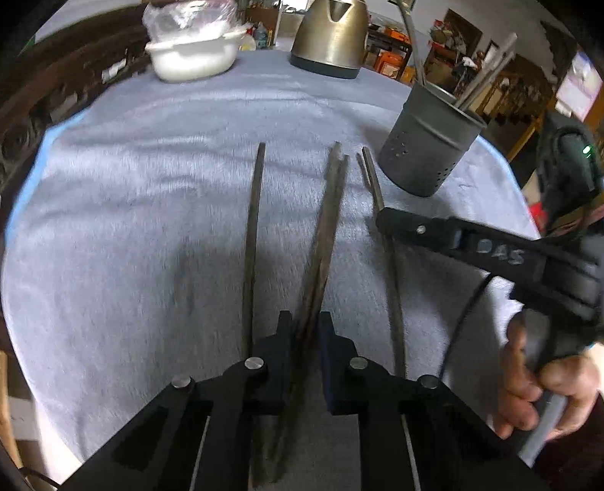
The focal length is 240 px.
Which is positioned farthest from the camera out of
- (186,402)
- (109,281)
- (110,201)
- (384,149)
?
(384,149)

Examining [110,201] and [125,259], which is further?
[110,201]

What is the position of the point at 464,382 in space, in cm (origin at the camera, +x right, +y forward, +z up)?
(12.2, 12.0, -10.0)

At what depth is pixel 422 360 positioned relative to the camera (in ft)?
0.416

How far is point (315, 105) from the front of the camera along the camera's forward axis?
280 millimetres

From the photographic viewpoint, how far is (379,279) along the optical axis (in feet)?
0.502

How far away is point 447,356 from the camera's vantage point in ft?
0.428

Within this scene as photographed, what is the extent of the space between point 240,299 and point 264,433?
0.255 ft

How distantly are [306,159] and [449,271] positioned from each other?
0.529 ft

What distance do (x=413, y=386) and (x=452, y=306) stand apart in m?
0.123

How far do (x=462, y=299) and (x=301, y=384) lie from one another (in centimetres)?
14.6

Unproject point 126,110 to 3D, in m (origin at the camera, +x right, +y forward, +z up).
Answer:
(-0.249, 0.222, 0.197)

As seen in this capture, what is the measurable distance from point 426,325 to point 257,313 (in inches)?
4.50

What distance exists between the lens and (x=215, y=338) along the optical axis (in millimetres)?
114

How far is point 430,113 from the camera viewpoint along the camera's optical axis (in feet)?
0.479

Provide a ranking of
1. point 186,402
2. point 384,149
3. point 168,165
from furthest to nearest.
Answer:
point 384,149, point 168,165, point 186,402

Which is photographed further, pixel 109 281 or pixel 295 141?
pixel 295 141

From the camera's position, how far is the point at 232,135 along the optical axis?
0.209 meters

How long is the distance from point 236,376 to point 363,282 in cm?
10.5

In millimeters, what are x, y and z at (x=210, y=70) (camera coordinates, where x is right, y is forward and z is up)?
(-159, 302, 308)

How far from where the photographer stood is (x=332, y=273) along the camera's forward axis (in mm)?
149

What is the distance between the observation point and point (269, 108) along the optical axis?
253 millimetres

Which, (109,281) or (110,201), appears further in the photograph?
(110,201)
